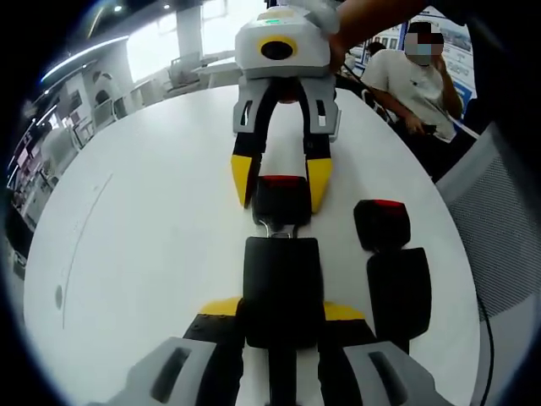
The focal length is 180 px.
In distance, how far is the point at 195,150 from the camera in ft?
0.768

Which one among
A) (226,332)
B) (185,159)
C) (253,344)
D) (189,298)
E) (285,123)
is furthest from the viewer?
(285,123)

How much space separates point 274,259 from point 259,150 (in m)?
0.106

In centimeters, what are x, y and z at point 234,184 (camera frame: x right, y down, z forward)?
(-4.9, -3.8, 19.2)

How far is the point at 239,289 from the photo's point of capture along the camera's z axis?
0.129 metres

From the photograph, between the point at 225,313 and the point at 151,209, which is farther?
the point at 151,209

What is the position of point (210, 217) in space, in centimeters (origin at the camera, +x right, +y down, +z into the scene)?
(-6.7, -0.1, 16.6)

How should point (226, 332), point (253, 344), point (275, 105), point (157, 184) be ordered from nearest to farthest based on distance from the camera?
point (226, 332) → point (253, 344) → point (275, 105) → point (157, 184)

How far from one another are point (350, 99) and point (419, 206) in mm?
403

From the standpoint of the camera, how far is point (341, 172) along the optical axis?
0.208 metres

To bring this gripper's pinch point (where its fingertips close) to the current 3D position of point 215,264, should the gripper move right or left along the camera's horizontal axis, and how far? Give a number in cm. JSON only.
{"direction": "left", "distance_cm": 5.7}

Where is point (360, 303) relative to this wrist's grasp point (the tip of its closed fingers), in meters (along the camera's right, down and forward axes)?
(0.062, 0.009, 0.007)

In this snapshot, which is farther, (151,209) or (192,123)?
(192,123)

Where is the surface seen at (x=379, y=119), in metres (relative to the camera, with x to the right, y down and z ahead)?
(0.245, -0.241, 0.338)

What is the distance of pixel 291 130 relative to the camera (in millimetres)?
265

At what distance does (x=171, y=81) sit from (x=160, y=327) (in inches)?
113.99

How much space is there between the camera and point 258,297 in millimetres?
100

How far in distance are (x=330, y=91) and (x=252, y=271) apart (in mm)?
166

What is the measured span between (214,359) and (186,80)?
2.767 meters

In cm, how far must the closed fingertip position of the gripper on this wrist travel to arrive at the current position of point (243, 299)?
3.1

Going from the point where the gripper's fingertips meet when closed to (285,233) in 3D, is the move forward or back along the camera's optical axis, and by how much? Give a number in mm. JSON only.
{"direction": "forward", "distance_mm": 36}

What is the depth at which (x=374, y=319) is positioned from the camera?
0.362ft

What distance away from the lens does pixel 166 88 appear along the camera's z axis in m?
1.711

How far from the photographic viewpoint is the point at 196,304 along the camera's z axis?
12.0 cm

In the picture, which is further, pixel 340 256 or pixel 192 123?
pixel 192 123

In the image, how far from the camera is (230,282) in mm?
132

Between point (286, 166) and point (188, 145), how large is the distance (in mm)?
168
